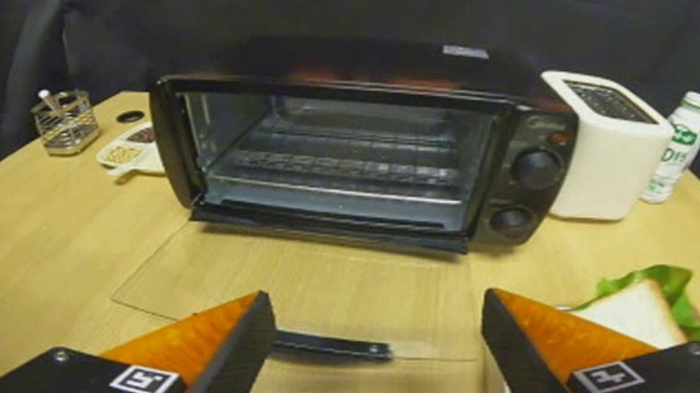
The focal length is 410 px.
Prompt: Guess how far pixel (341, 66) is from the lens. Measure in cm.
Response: Close to 35.5 cm.

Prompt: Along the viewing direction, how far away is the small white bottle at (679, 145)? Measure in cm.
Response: Around 39.7 cm.

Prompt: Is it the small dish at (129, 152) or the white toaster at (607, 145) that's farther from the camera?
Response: The more distant is the small dish.

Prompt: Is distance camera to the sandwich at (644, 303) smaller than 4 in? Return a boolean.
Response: False

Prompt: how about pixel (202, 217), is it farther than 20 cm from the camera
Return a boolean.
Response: True

